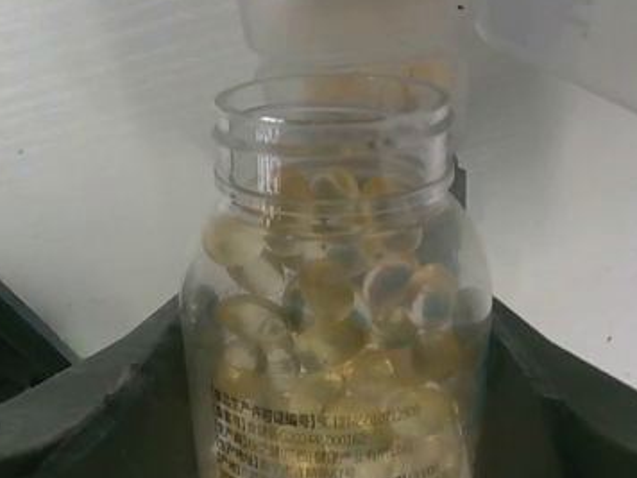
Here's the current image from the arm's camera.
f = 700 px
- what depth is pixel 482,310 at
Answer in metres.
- approx. 0.111 metres
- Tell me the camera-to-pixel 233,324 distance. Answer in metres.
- approx. 0.102 metres
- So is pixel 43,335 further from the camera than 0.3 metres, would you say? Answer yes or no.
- no
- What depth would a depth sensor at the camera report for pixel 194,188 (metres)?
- approx. 0.185 metres
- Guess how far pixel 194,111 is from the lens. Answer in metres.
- approx. 0.165 metres
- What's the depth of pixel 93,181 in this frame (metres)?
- approx. 0.183 metres
